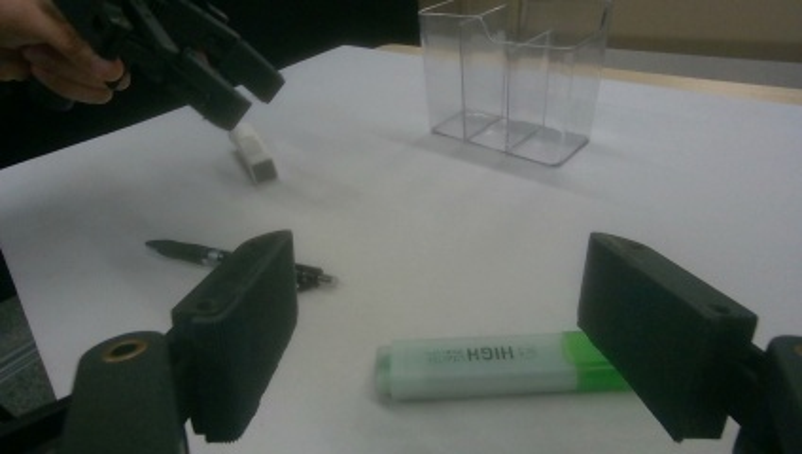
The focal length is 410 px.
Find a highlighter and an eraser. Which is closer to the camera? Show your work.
Highlighter: at (458, 367), depth ≈ 16.8 cm
Eraser: at (252, 154), depth ≈ 34.2 cm
Compare the depths: 16.8 < 34.2
Answer: highlighter
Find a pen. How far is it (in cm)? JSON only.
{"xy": [190, 252], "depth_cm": 26.7}
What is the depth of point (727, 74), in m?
1.363
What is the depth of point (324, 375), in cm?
19.0
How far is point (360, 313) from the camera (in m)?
0.218
